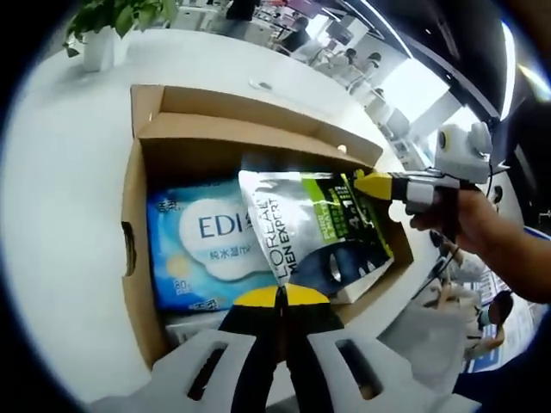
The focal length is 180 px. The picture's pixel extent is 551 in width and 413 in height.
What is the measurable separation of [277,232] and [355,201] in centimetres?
11.2

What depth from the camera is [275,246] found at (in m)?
0.130

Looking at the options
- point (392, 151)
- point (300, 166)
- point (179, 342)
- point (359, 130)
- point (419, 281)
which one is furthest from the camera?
point (392, 151)

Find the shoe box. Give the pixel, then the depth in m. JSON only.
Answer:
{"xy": [133, 258], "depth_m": 0.072}

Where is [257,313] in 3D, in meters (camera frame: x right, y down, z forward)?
(-0.011, 0.051, 0.074)

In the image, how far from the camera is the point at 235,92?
33.0 cm

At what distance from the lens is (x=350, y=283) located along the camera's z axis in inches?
5.92

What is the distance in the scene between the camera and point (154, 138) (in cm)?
9.7

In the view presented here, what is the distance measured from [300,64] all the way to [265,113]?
81.0 cm

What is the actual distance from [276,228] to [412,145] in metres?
2.452

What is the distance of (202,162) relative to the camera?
0.139m

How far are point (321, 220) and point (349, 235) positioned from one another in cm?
3.8

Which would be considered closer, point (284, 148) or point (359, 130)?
point (284, 148)

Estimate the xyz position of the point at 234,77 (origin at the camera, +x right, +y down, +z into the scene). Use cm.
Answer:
(-12.1, -32.6, 36.8)

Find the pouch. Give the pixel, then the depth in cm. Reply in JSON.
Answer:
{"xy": [314, 232], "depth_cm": 15.3}

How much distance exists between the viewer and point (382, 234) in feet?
0.687

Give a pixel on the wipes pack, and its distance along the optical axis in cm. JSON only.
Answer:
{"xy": [198, 249], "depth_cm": 13.3}

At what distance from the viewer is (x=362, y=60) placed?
7.544 ft

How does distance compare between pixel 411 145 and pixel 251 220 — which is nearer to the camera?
pixel 251 220

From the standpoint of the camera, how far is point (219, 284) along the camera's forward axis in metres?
0.130
